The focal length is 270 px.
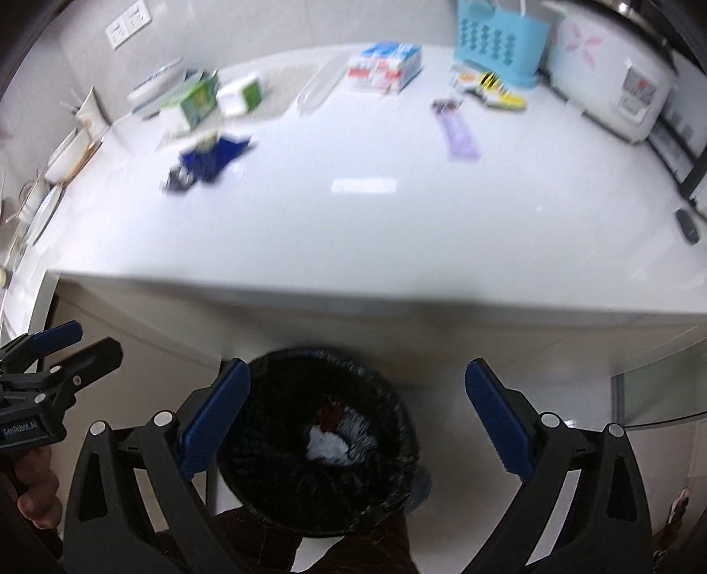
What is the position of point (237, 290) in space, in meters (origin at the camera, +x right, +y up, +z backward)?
(-0.085, -0.002, -0.176)

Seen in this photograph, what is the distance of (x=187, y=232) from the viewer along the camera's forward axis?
0.20 metres

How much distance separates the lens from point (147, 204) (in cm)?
22.6

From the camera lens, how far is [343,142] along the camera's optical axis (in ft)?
0.74

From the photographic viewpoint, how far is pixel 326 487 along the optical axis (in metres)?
0.39

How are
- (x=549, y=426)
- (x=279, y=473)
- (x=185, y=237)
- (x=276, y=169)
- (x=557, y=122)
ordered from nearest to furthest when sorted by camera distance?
(x=549, y=426) → (x=185, y=237) → (x=276, y=169) → (x=557, y=122) → (x=279, y=473)

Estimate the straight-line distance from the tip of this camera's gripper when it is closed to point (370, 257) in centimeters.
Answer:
7.0

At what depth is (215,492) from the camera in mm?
783

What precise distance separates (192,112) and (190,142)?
0.166 ft

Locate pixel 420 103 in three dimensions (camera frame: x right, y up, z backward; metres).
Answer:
(0.069, 0.212, -0.256)

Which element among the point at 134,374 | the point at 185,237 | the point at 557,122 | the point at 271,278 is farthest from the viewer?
the point at 134,374

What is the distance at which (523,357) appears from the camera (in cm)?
35.1

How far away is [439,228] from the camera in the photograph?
0.18 m

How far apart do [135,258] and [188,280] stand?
90 millimetres

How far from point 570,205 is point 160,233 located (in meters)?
0.38

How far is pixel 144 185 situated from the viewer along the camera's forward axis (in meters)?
0.25

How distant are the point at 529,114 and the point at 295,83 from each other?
1.077 feet

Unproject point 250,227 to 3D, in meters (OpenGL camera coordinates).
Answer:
(-0.083, 0.046, -0.191)

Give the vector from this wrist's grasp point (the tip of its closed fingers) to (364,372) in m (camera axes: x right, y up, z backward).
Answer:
(0.005, -0.074, -0.215)

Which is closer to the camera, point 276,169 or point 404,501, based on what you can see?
point 276,169

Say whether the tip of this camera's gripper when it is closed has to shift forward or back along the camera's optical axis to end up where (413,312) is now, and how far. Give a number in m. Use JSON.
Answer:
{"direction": "forward", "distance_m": 0.039}

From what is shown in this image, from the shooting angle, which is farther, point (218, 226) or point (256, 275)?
point (218, 226)

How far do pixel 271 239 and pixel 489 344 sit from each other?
0.26m

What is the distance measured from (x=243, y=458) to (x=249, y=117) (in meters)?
0.49

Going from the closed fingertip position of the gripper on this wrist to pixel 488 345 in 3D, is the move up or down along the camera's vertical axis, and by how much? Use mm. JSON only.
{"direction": "down", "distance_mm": 31}

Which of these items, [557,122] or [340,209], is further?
[557,122]

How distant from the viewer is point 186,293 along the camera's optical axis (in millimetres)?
193
